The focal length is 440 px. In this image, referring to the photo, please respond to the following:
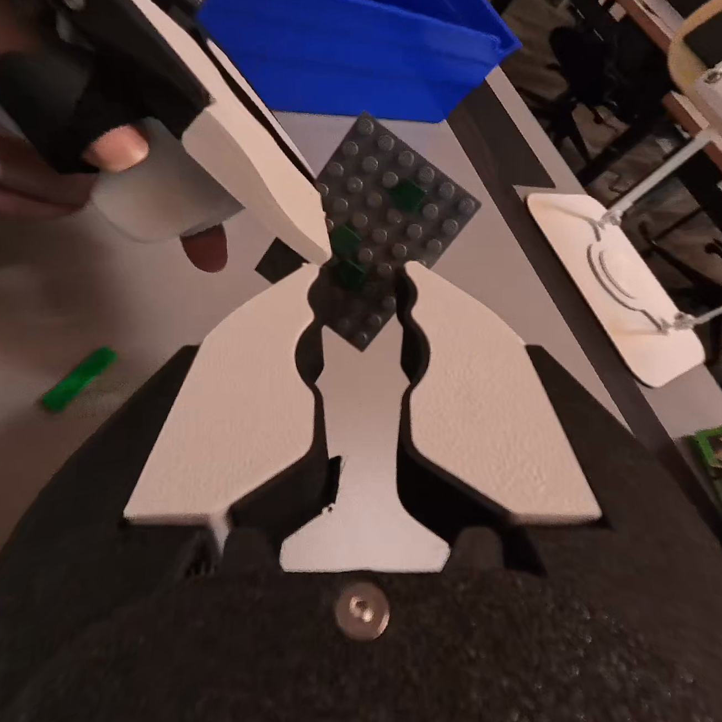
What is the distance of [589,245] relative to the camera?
0.471 m

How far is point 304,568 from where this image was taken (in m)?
0.214

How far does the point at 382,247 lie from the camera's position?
14.3 centimetres

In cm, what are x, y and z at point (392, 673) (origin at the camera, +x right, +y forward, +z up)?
(0.3, 5.0, -3.0)

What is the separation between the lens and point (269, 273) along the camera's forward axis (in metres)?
0.149

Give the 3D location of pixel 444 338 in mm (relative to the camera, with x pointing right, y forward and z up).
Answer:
(18, 96, 6)

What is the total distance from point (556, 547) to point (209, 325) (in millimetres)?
205

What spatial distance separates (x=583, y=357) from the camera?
381mm

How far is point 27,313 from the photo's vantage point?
195 mm

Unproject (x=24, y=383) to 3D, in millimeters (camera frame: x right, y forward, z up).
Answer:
(-138, 186, -6)

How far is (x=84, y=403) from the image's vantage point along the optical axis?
0.634 ft

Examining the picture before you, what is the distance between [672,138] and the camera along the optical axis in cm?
329.1

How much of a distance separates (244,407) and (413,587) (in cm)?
4.2

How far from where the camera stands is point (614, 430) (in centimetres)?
7.8
